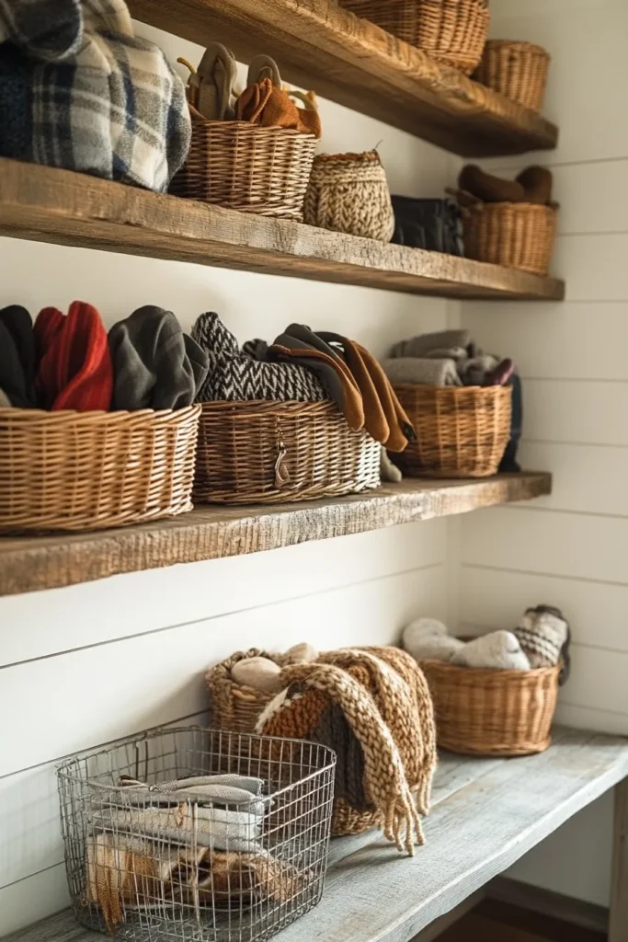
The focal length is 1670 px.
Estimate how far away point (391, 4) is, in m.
3.29
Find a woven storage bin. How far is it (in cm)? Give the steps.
Location: (280, 453)
Edges: (198, 452), (379, 455)
Apparent span = √((379 − 198)² + (455 − 452)²) = 181 px
Physical span ≈ 30.9 cm
Depth = focal length × physical span / apparent span = 1670 × 30.9 / 181 = 285.1 cm
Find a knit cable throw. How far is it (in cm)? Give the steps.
Location: (374, 727)
Edges: (319, 657), (423, 841)
Apparent span = √((423 − 319)² + (841 − 657)²) = 211 px
Physical span ≈ 37.8 cm
Depth = focal length × physical span / apparent span = 1670 × 37.8 / 211 = 299.2 cm
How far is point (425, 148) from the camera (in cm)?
379.1
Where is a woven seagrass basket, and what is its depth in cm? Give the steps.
Location: (246, 716)
Edges: (212, 667), (361, 831)
Apparent span = √((361 − 212)² + (831 − 667)²) = 222 px
Physical span ≈ 40.9 cm
Depth = focal length × physical span / apparent span = 1670 × 40.9 / 222 = 307.7 cm
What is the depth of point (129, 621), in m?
3.01
